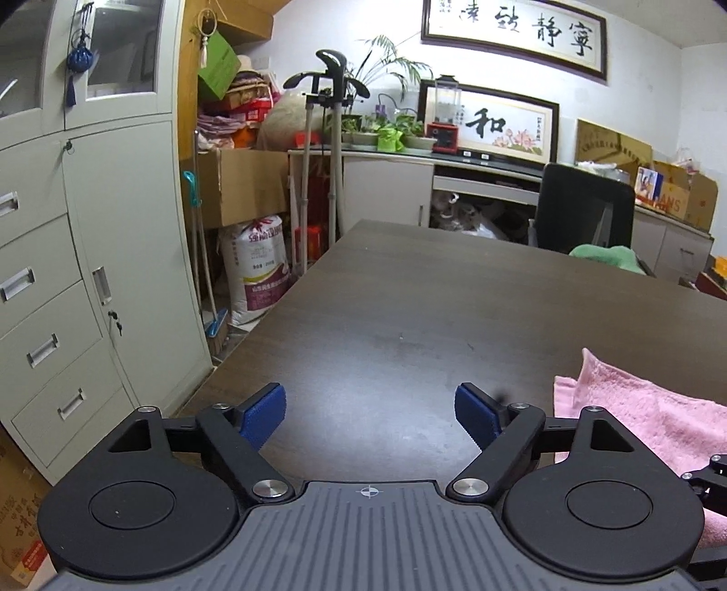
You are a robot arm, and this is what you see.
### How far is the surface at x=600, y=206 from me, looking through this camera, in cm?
111.5 centimeters

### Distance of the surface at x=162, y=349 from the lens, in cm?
96.8 centimeters

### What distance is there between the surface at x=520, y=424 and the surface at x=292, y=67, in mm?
2365 millimeters

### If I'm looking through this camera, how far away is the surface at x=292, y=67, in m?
1.749 meters

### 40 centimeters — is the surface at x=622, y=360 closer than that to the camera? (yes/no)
yes

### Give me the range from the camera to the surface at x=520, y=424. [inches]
3.4 inches

